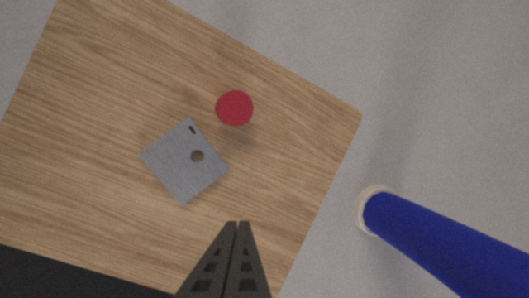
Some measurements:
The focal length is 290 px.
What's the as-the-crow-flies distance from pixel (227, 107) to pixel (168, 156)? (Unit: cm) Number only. 11.5
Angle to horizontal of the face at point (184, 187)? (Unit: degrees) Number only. 0
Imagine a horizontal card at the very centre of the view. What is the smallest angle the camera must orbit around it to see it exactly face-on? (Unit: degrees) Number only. 15
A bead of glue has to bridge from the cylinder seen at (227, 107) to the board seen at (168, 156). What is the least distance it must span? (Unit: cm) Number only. 3.3
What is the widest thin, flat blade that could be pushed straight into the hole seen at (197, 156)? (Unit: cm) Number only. 1.9
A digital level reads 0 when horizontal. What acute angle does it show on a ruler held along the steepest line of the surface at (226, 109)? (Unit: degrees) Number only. 0
